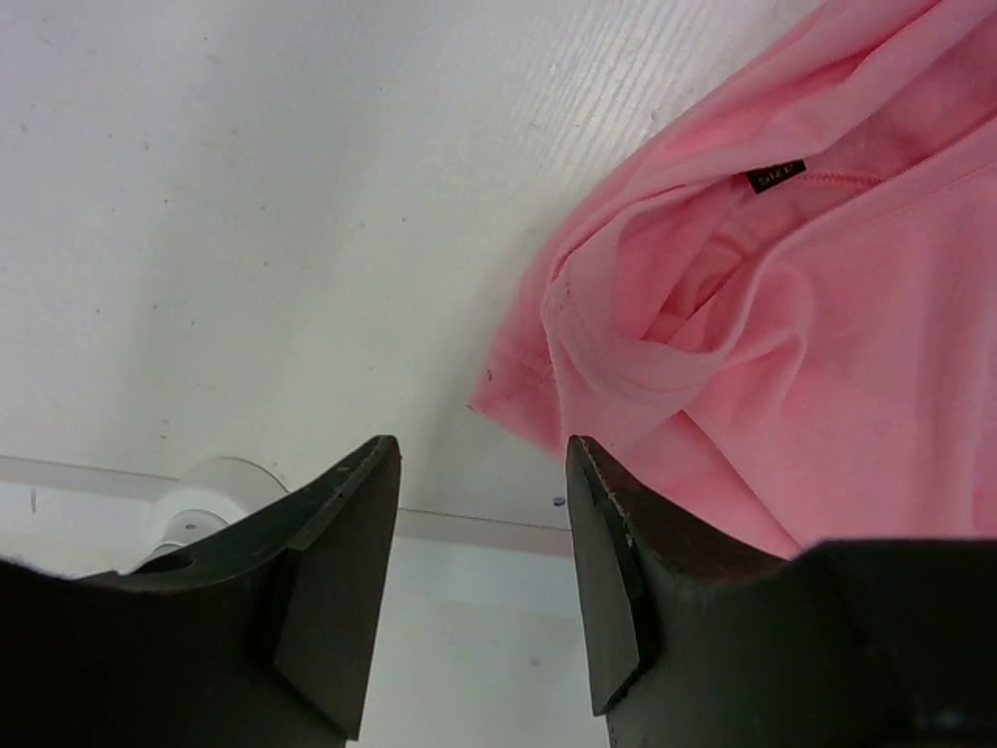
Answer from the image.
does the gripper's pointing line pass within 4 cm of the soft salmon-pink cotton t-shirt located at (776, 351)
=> No.
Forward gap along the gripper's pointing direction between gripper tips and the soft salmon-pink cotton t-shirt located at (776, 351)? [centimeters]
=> 4.4 cm.
